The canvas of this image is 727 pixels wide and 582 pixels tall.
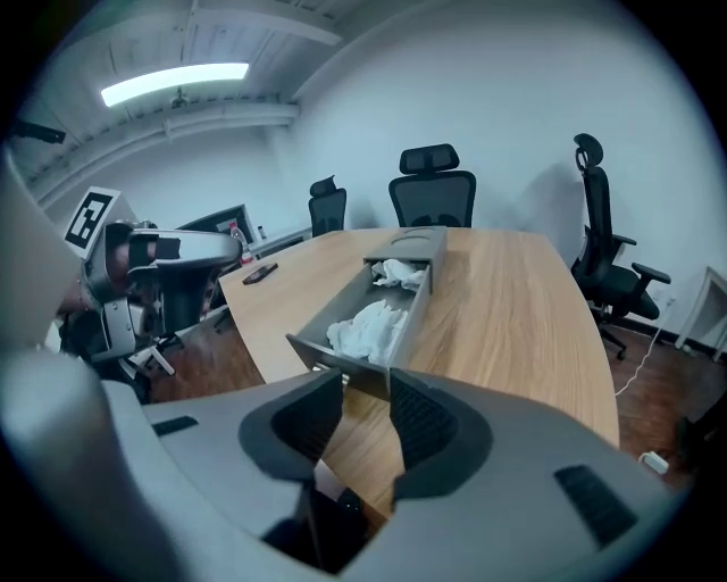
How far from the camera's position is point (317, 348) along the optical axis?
0.149 m

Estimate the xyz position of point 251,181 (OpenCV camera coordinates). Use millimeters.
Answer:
(-1701, -1658, 2077)

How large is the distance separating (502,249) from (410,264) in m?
0.329

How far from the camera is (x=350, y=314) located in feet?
0.806

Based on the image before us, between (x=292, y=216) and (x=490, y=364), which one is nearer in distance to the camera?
(x=490, y=364)

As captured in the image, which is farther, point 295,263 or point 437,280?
point 295,263

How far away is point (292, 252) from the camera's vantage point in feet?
2.654

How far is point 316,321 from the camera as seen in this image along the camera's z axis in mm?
194

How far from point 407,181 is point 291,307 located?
1016mm

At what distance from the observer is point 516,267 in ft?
0.945

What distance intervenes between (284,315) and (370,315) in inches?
7.24

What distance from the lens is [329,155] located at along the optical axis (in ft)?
5.656

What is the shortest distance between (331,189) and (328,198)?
89 millimetres

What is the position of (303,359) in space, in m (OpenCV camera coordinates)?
(-0.066, 0.077, 0.177)

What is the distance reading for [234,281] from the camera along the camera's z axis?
59.9 cm

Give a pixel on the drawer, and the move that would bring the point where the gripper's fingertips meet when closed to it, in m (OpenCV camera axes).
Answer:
(366, 324), offset (0.010, -0.012, 0.096)

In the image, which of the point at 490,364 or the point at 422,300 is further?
the point at 422,300

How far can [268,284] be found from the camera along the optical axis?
18.75 inches
